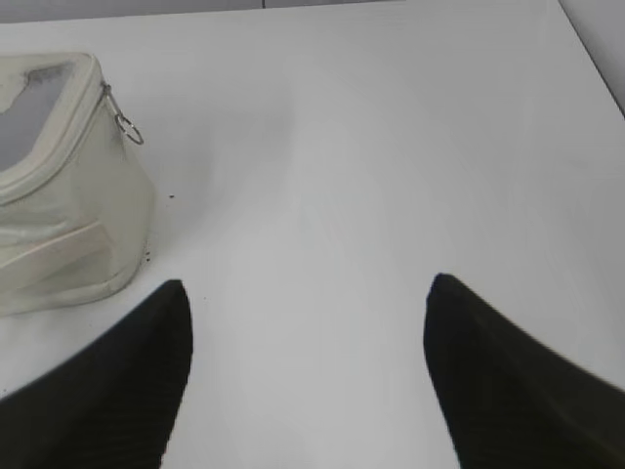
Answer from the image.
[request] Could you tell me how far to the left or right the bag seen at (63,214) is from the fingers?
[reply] 15.7 centimetres left
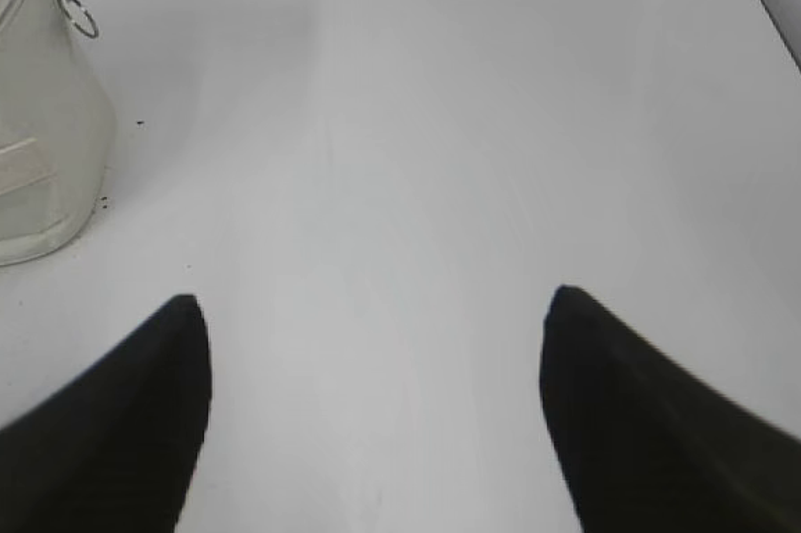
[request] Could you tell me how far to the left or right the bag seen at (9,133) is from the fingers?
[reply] 16.8 centimetres left
